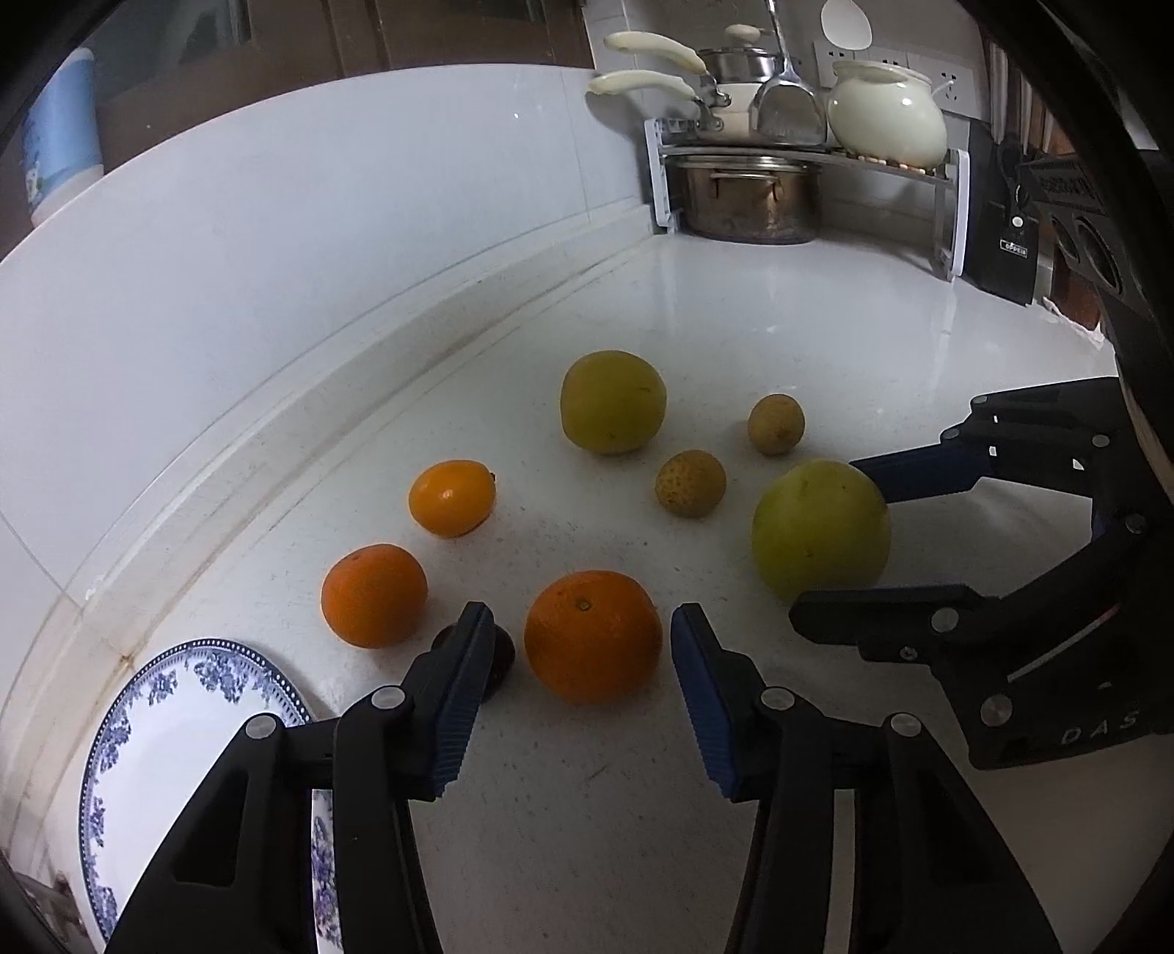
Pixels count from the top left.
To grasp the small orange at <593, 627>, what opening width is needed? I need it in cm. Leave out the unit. 3.9
